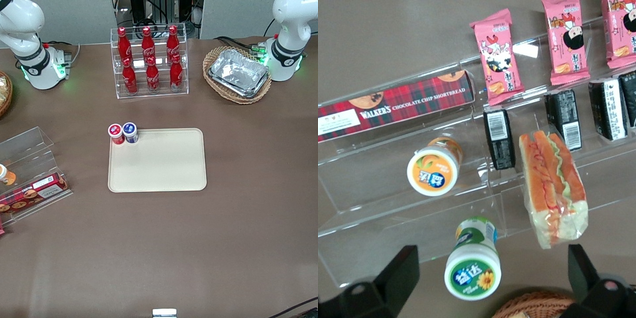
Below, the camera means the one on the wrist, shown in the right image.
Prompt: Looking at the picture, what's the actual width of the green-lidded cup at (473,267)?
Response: about 5.0 cm

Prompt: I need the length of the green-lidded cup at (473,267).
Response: about 9.1 cm

